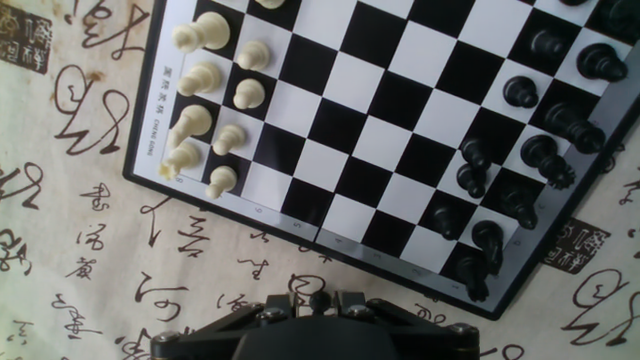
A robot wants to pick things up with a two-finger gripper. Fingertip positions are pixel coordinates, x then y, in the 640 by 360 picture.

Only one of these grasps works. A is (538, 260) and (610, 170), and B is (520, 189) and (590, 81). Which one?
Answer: B

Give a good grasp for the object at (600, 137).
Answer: [[480, 169], [636, 102]]

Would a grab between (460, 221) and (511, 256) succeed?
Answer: Yes

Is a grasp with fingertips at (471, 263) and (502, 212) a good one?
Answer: No

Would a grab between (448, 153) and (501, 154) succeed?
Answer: Yes

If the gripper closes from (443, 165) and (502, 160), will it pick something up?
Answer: Yes

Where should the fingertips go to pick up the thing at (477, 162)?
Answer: [[461, 212], [485, 112]]

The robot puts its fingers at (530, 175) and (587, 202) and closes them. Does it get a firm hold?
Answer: No

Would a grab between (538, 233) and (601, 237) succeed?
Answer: No

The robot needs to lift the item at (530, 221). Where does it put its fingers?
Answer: [[487, 197], [550, 201]]

